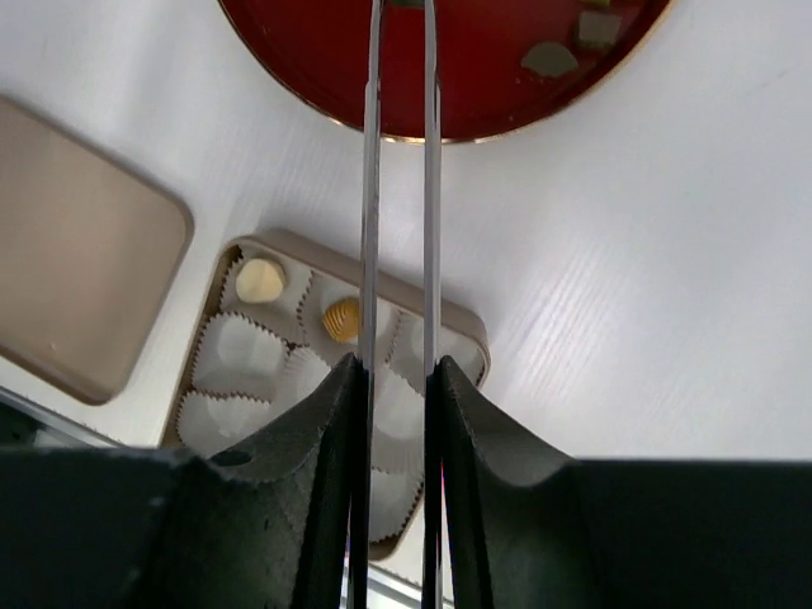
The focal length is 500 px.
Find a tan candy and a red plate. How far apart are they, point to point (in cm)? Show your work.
Tan candy: at (343, 316), depth ≈ 34.4 cm
Red plate: at (311, 43), depth ≈ 31.8 cm
Offset across the image ≈ 17.7 cm
Depth offset = 34.4 - 31.8 = 2.6 cm
Total distance = √(offset across the image² + depth offset²) = √(17.7² + 2.6²) = 17.9 cm
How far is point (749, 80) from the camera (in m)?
0.301
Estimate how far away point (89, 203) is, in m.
0.362
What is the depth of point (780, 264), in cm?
32.4
